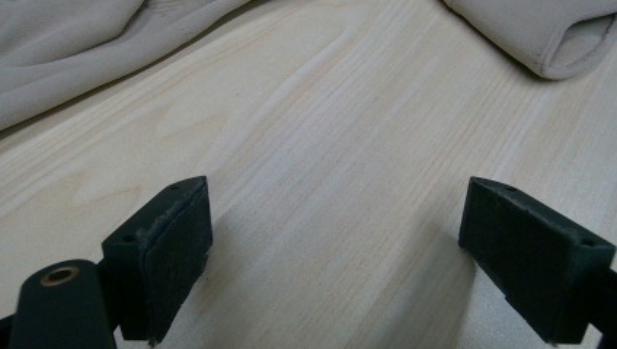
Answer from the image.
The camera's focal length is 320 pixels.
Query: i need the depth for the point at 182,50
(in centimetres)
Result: 14.6 centimetres.
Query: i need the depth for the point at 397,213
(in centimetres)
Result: 10.9 centimetres.
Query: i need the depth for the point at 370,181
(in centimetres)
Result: 11.5 centimetres.
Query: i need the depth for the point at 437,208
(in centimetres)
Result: 11.0 centimetres.
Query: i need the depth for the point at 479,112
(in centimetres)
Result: 12.9 centimetres.
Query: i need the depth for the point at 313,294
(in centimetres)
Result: 9.7 centimetres.
